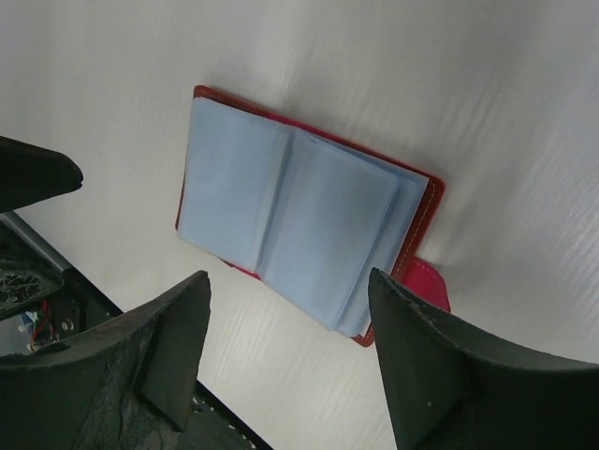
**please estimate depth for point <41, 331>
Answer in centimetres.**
43.2 centimetres

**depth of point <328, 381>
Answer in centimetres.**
23.4 centimetres

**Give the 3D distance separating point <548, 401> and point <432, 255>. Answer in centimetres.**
13.4 centimetres

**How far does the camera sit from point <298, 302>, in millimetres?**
221 millimetres

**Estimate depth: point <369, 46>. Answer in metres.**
0.171 metres

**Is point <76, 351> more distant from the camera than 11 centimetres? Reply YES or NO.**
NO

